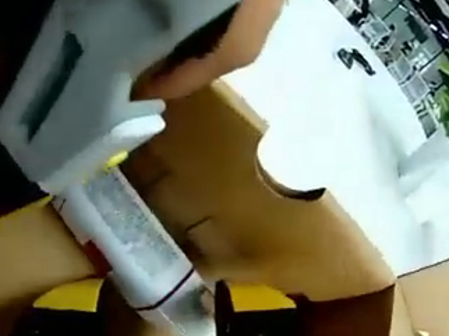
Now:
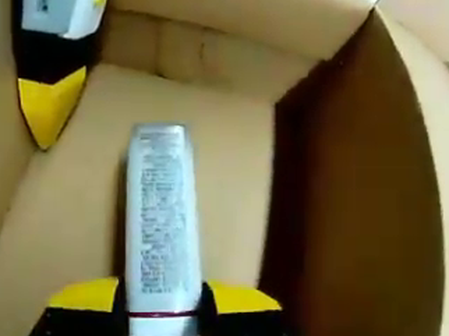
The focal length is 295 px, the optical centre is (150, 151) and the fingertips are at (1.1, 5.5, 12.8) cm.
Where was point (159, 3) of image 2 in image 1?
[180, 159]
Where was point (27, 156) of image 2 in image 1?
out of view
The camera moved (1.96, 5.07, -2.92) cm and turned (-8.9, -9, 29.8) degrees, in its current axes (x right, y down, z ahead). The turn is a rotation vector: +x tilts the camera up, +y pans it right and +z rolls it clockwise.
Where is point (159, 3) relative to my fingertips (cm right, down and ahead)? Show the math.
Match in image 1: (180, 159)
Lens distortion: too large to triangulate
Depth ~ 13.3 cm
Right of the camera ~ 0.5 cm
Down from the camera ~ -7.3 cm
From the fingertips = (right, down, depth) - fingertips = (0.5, -7.3, 13.3) - (1.1, 5.5, 12.8) = (-0.6, -12.8, 0.5) cm
Would closing now pinch that exact spot? no
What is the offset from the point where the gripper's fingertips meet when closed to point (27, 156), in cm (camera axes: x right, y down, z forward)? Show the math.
Match in image 1: out of view, so can't triangulate
Depth ~ 14.7 cm
Right of the camera ~ -6.6 cm
Down from the camera ~ 0.3 cm
From the fingertips = (right, down, depth) - fingertips = (-6.6, 0.3, 14.7) - (1.1, 5.5, 12.8) = (-7.7, -5.2, 1.9) cm
Would closing now pinch that exact spot? no
